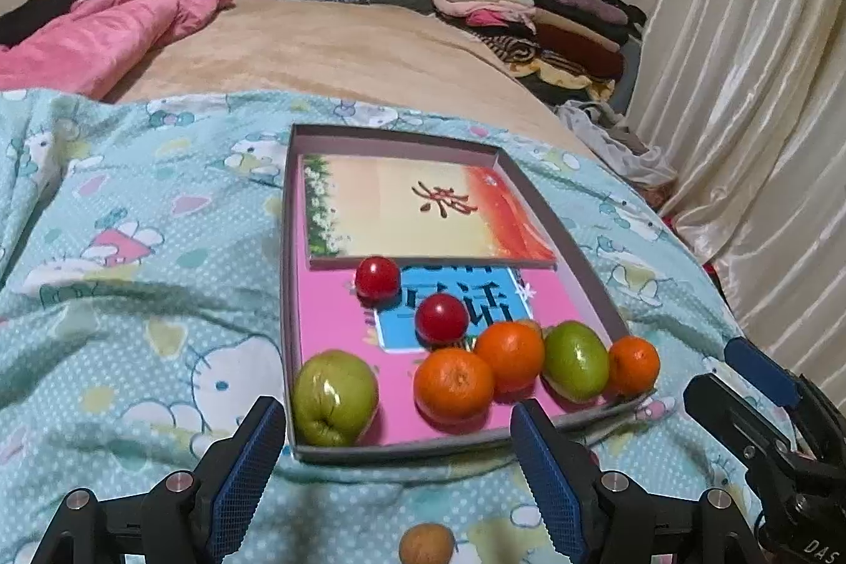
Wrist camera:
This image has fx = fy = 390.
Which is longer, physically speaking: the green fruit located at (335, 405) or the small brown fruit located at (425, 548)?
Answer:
the green fruit
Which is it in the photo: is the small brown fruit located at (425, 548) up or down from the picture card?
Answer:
down
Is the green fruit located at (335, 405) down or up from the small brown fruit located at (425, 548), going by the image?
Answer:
up
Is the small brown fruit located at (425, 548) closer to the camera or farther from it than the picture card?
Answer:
closer
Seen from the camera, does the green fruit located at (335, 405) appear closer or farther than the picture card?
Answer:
closer
